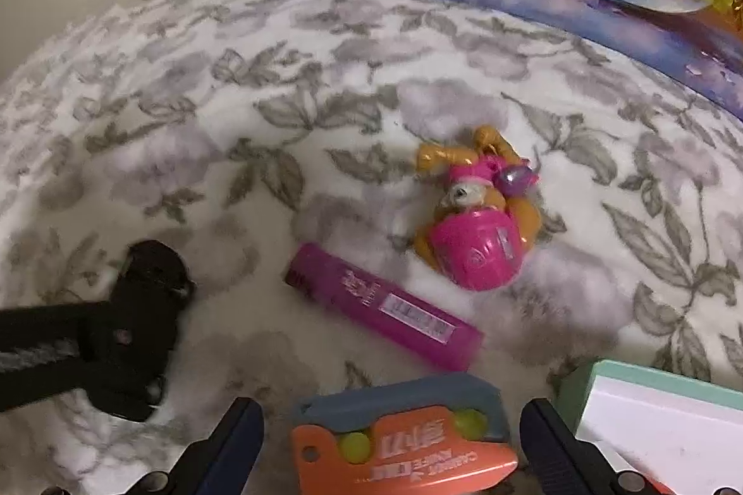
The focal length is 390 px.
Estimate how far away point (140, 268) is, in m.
0.133
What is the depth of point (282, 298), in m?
0.154
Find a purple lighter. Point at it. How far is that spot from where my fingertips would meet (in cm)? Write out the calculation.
Where the fingertips would meet: pixel (391, 406), depth ~ 12.9 cm
Purple lighter: pixel (444, 340), depth ~ 13.4 cm
Forward = object depth - fingertip depth = 13.4 - 12.9 = 0.5 cm
Right of the fingertips ~ 1.9 cm
Down from the fingertips ~ -2.2 cm
Straight-line distance = sqrt(forward**2 + right**2 + down**2) = sqrt(0.5**2 + 1.9**2 + (-2.2)**2) = 2.9 cm
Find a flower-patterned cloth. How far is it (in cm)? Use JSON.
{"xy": [233, 126], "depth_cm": 18.4}
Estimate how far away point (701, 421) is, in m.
0.124
